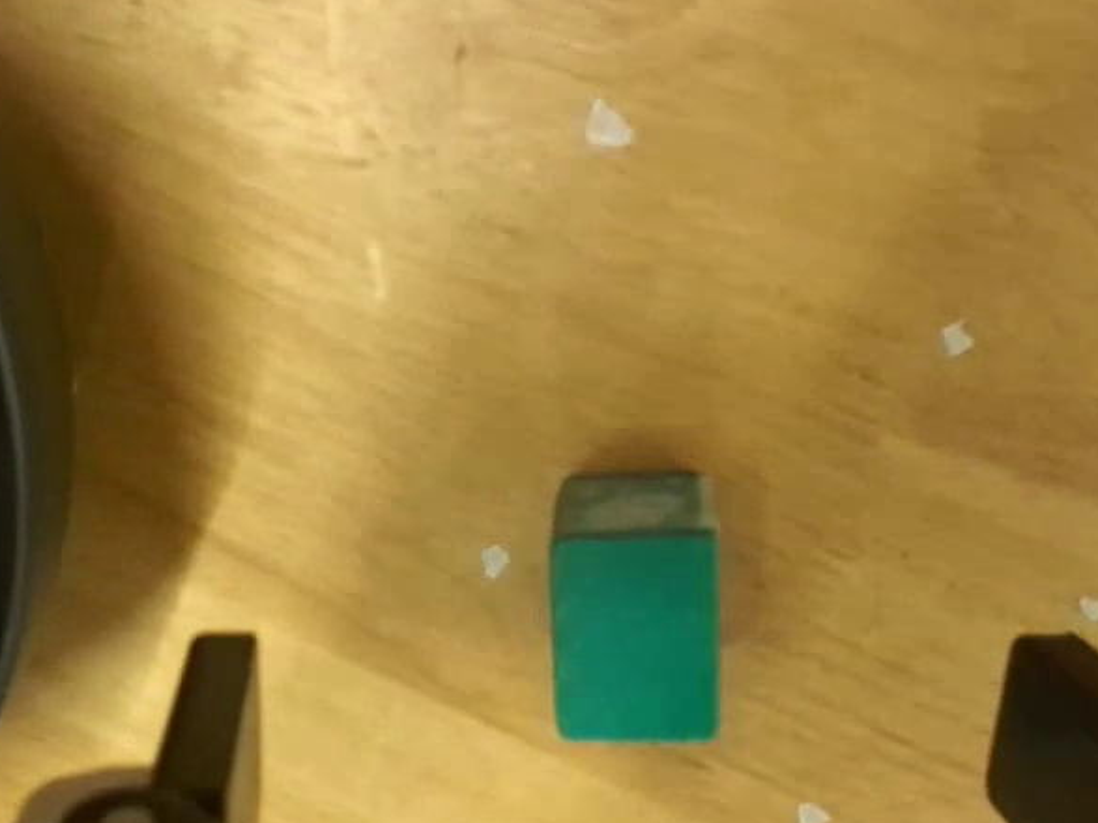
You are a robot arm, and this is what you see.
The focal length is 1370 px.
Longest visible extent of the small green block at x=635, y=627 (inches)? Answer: Roughly 1.7 inches
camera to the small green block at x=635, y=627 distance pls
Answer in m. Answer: Roughly 0.200 meters
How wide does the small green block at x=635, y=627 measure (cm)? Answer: Roughly 2.4 centimeters
